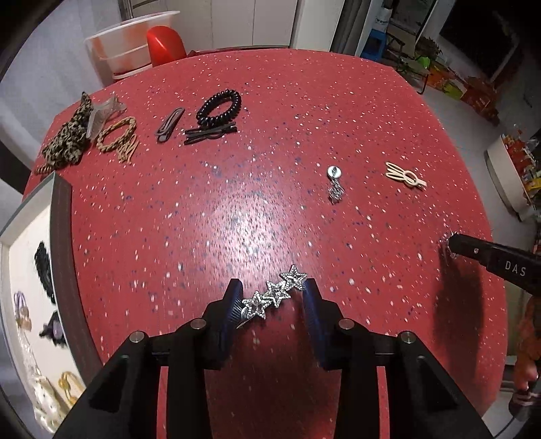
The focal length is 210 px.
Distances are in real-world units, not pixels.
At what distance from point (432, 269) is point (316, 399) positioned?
170 millimetres

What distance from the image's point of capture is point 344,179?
0.190m

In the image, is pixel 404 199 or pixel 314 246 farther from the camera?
pixel 404 199

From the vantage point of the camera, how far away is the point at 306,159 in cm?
19.2

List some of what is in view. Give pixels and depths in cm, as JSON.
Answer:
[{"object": "red table", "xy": [304, 101], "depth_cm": 22.4}, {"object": "star clip", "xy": [275, 293], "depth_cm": 14.7}]

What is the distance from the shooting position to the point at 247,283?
0.151m

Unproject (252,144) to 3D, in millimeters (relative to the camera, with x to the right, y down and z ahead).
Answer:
(-20, -83, 192)

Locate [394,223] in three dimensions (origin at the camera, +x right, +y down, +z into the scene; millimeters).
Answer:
(119, -6, 180)

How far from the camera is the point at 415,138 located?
23.1cm

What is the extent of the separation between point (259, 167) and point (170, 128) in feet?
0.367

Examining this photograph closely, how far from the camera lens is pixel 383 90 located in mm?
266

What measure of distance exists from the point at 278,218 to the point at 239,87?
0.628 feet

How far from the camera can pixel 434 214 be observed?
7.52 inches

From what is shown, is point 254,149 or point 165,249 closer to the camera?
point 165,249

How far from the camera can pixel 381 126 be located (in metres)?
0.226

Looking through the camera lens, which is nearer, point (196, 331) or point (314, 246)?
point (196, 331)

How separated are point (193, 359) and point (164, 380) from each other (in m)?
0.105

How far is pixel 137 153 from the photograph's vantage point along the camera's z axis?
0.590 feet
